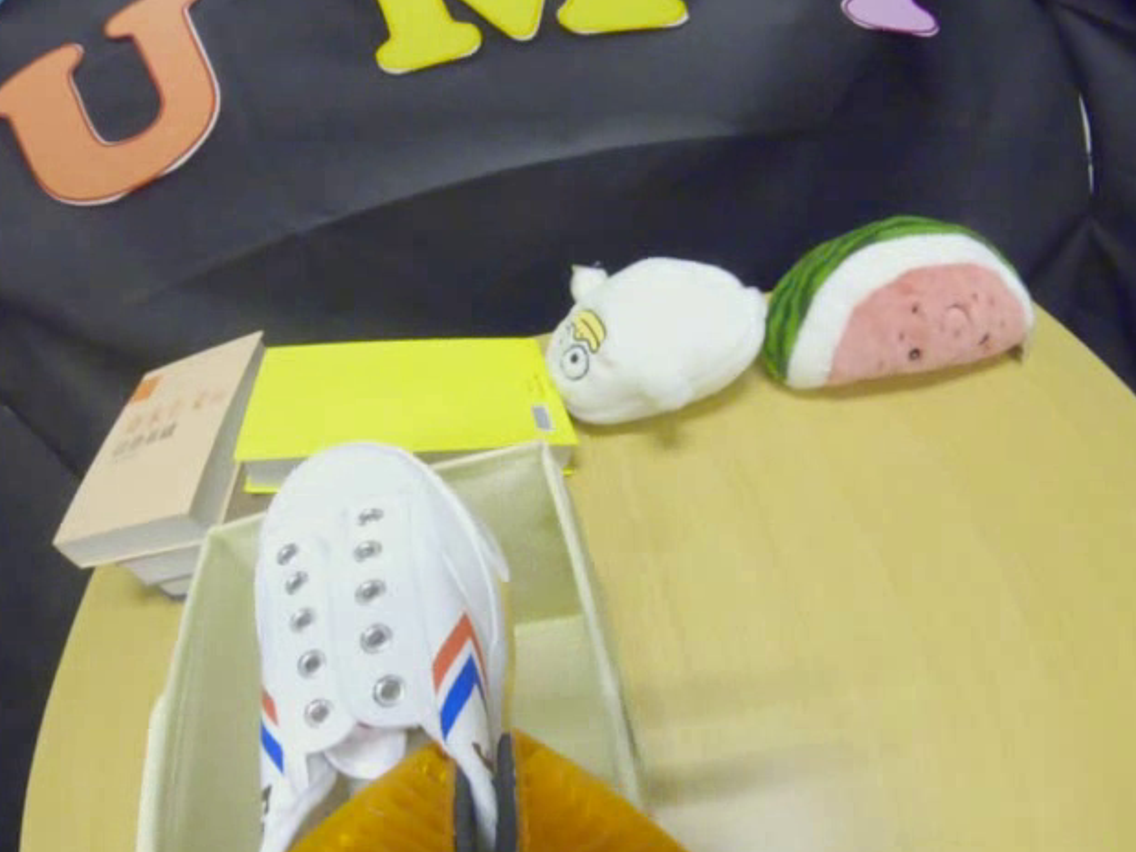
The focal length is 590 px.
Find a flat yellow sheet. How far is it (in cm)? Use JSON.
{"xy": [399, 392], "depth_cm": 47.0}
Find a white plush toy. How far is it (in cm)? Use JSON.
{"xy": [656, 338], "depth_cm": 42.6}
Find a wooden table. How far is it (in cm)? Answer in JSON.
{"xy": [949, 645], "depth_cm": 28.2}
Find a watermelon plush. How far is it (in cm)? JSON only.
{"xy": [903, 300], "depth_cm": 37.2}
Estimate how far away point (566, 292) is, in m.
0.68
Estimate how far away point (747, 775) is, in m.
0.27
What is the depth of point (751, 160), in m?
0.55
